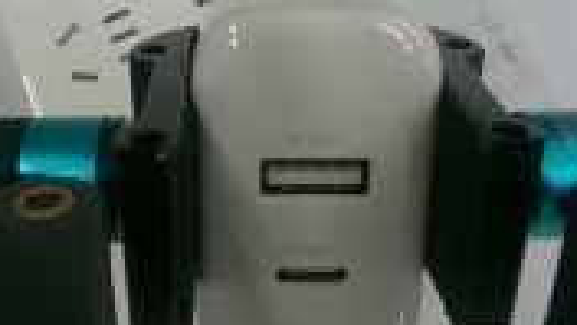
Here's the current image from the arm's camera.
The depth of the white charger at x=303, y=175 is 9.7 centimeters.
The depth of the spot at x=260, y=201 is 9.9 centimeters.
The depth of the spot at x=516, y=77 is 22.2 centimeters.
